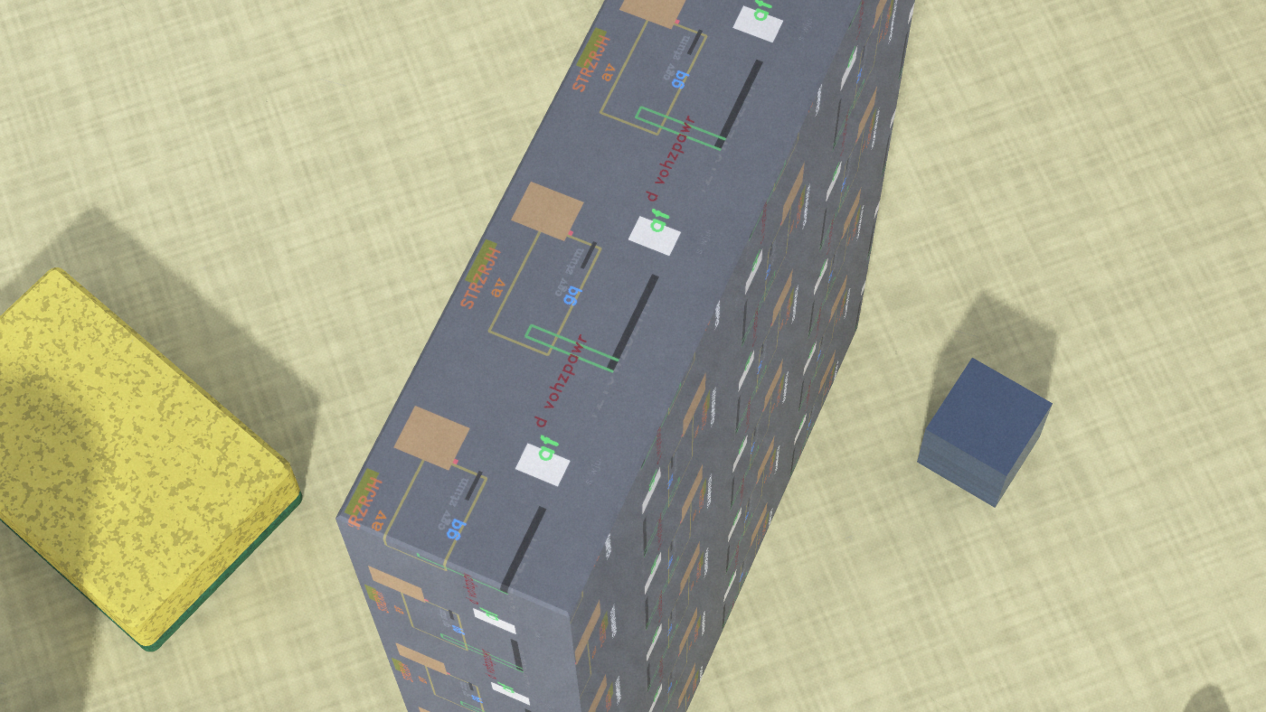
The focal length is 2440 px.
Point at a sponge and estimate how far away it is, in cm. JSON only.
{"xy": [126, 463], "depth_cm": 78.6}
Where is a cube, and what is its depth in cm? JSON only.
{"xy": [983, 432], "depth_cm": 78.7}
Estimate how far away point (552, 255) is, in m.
0.52
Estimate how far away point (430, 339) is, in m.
0.52
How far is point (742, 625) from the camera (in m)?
0.79
